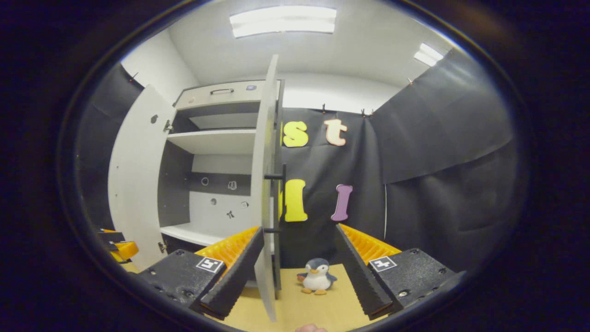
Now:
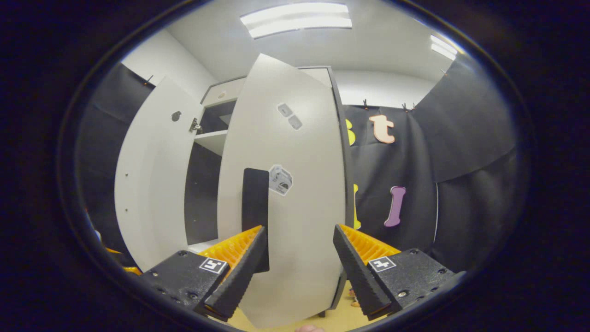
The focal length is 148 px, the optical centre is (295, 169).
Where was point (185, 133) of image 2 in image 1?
[160, 132]
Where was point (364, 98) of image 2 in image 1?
[323, 103]
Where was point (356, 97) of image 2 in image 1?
[316, 102]
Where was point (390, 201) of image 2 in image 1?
[336, 198]
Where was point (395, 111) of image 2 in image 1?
[352, 116]
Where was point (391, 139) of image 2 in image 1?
[342, 141]
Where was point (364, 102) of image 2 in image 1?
[323, 106]
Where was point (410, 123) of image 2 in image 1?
[365, 128]
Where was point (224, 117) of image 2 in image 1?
[193, 119]
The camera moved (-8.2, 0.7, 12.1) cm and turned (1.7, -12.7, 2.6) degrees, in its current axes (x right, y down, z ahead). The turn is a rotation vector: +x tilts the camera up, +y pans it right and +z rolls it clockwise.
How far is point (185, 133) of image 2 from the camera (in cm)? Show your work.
In image 1: (160, 132)
Lens distortion: too large to triangulate
Depth ≈ 36.5 cm
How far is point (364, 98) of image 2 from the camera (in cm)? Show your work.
In image 1: (323, 103)
Lens distortion: too large to triangulate
Depth ≈ 96.9 cm
